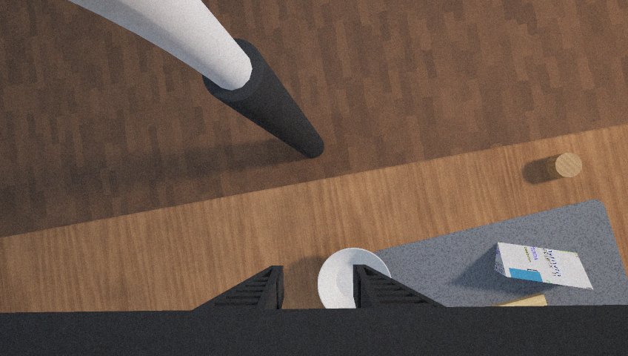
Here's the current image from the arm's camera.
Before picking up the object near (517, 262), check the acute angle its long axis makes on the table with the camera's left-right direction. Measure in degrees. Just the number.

7

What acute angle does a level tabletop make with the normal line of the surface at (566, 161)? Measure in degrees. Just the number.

90

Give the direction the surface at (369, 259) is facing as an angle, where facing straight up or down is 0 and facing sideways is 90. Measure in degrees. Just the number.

48

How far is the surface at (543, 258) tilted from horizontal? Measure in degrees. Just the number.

47

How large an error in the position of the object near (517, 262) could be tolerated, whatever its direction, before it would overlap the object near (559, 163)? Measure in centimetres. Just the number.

9.1

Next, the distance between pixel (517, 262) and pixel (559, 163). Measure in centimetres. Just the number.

13.1

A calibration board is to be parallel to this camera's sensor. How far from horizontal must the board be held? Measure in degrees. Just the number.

8

